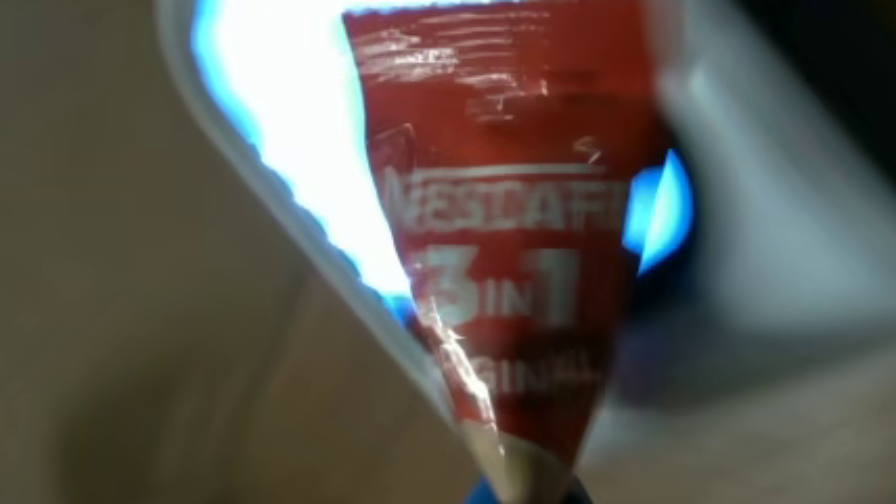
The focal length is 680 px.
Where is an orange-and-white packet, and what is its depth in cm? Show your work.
Pixel: (507, 82)
Edge pixels: (497, 3), (556, 503)
Span in the image = sqrt((556 - 497)^2 + (503 - 3)^2) = 503 px
Physical span ≈ 5.6 cm
Depth = focal length * physical span / span in the image = 680 * 5.6 / 503 = 7.6 cm
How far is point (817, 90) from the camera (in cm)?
12.5
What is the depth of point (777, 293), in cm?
14.1
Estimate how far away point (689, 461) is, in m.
0.170
